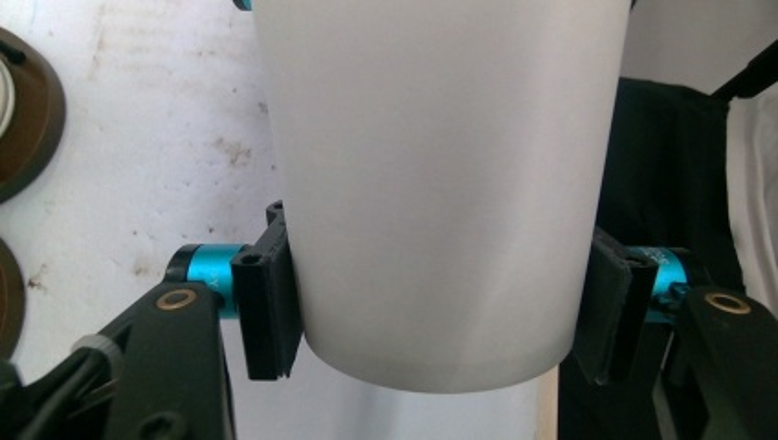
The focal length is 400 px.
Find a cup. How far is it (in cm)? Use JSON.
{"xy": [439, 184], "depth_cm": 6.1}
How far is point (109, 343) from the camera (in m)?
0.062
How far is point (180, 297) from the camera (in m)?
0.068
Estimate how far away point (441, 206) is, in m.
0.062
